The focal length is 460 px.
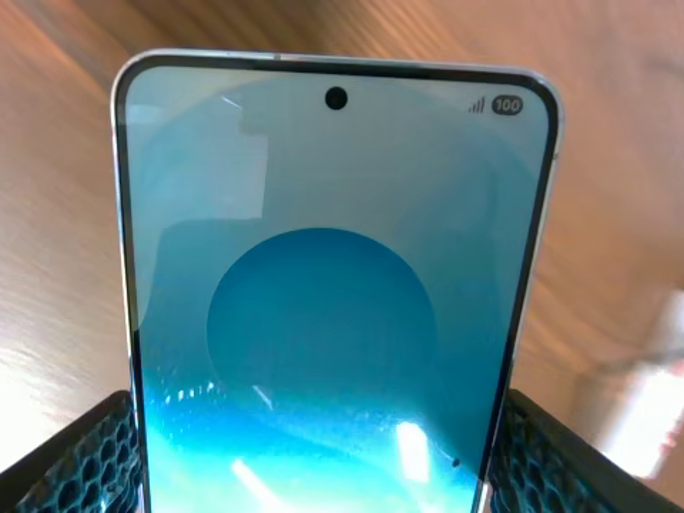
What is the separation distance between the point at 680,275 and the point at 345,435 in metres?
0.568

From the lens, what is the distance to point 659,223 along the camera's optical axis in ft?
1.523

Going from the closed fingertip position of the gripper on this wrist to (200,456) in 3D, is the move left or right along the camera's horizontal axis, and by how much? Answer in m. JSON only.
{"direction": "left", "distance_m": 0.019}

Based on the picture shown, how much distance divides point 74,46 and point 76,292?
0.101m

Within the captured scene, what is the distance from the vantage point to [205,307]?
3.05 inches

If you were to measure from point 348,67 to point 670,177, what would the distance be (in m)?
0.490

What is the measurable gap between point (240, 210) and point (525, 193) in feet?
0.149

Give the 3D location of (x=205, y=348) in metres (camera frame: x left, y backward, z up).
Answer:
(0.024, -0.080, -0.016)

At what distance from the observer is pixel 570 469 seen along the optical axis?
0.212ft

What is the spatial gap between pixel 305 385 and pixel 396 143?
0.044 m

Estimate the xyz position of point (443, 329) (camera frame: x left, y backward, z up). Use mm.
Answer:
(-17, -81, -13)

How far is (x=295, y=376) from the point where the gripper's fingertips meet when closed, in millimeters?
18

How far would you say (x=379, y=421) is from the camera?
0.085m

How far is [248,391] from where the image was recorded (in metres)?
0.082

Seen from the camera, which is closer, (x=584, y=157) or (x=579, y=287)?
(x=584, y=157)

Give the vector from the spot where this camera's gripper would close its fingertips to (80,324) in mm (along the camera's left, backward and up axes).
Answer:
(108, -102, 4)

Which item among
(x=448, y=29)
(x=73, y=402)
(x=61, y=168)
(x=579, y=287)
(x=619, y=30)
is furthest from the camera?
(x=579, y=287)

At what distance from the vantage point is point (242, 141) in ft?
0.232

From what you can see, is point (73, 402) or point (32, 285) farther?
point (73, 402)

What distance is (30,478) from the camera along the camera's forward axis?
58 millimetres

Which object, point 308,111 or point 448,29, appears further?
point 448,29

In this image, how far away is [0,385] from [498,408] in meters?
0.203

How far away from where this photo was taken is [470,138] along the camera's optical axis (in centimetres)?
7.3

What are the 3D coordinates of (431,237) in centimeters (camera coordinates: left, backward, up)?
(-1.4, -7.6, 0.3)

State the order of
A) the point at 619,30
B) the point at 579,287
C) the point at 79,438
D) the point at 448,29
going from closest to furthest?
the point at 79,438, the point at 448,29, the point at 619,30, the point at 579,287

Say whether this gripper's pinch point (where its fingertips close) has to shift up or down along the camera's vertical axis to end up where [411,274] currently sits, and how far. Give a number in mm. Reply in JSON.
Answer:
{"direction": "up", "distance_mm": 31}

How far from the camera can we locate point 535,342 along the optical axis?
0.401 metres
